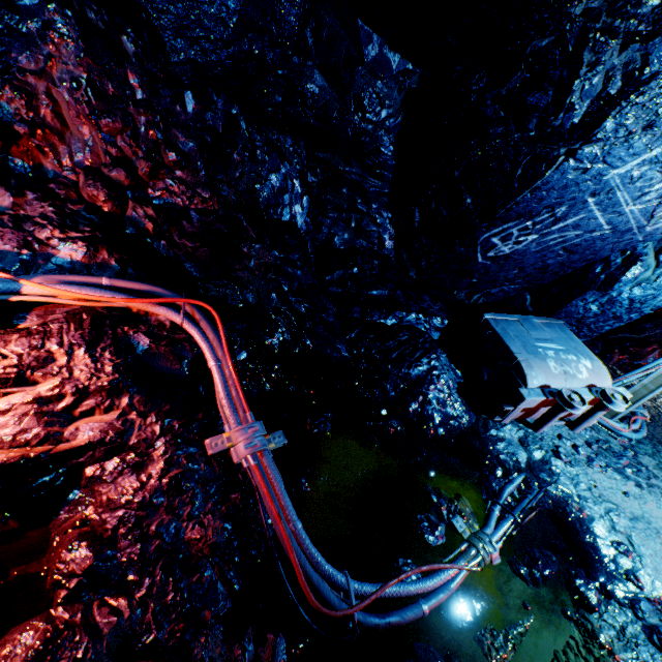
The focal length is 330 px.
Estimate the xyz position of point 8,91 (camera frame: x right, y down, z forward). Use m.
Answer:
(-2.28, -1.69, 2.34)

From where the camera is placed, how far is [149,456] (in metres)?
2.00

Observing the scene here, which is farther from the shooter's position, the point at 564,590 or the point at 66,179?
the point at 66,179

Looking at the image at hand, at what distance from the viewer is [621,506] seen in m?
3.26

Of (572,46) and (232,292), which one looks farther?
(232,292)

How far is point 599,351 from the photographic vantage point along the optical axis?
611cm

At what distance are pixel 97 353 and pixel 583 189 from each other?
407 centimetres

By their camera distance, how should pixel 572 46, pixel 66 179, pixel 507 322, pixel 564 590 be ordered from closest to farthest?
pixel 572 46 < pixel 564 590 < pixel 66 179 < pixel 507 322

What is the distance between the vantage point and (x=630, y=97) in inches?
87.6

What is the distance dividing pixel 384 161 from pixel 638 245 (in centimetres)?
302

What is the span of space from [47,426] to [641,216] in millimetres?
5149

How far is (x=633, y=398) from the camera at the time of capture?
420cm

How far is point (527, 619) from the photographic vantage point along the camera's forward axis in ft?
7.28

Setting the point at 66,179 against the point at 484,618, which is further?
the point at 66,179

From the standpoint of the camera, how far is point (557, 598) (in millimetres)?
2408

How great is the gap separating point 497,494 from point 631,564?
1.17 m

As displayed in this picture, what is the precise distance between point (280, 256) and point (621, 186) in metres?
3.12

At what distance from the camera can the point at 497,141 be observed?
2.87 meters

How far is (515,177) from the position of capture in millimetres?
2963

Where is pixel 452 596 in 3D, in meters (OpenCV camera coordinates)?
(0.80, 1.74, 2.17)

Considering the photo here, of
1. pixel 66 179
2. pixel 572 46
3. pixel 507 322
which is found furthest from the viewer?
pixel 507 322

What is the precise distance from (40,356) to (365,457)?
2369mm

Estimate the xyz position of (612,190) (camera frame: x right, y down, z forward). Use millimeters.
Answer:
(2528, -1257, 2969)
